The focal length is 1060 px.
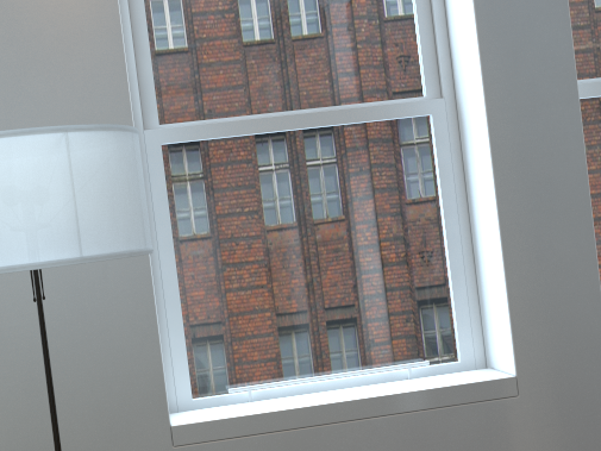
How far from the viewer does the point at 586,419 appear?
170 inches

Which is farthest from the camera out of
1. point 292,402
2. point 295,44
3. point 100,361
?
point 295,44

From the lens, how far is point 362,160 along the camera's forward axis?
14.8 ft

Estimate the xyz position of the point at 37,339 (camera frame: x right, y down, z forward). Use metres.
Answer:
(-0.99, 0.43, 3.92)

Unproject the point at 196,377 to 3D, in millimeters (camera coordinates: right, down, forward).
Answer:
(-431, 634, 4363)

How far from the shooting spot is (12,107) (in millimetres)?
3920

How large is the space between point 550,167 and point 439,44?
73cm

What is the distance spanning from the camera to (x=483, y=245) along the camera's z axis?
4.45 meters

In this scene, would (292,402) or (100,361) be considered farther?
(292,402)

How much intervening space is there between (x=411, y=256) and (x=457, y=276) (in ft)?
0.72

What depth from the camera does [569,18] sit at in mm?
4326

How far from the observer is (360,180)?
14.8ft

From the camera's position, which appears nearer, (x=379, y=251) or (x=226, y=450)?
(x=226, y=450)

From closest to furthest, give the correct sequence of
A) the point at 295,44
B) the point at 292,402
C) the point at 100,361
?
the point at 100,361 < the point at 292,402 < the point at 295,44

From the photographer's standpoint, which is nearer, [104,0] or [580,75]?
[104,0]

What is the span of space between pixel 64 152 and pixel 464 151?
2.22 metres

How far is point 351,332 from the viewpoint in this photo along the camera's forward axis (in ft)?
14.7

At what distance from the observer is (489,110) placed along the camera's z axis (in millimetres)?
4258

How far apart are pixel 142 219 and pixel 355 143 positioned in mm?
1689

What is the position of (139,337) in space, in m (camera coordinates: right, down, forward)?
(-0.61, 0.43, 3.99)

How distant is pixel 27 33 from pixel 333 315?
1.69 m

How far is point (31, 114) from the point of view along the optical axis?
12.9 feet

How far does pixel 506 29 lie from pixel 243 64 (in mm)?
1081
